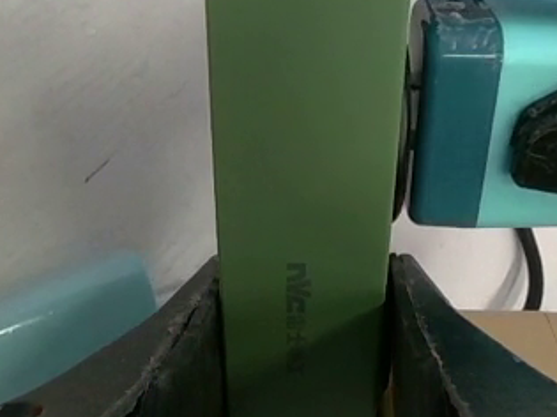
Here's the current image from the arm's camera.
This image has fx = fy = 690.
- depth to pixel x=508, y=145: 118 millimetres.
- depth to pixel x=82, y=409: 77 millimetres.
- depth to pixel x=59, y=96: 195 millimetres.
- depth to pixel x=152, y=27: 211 millimetres.
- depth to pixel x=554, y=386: 78 millimetres.
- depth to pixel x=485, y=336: 95 millimetres.
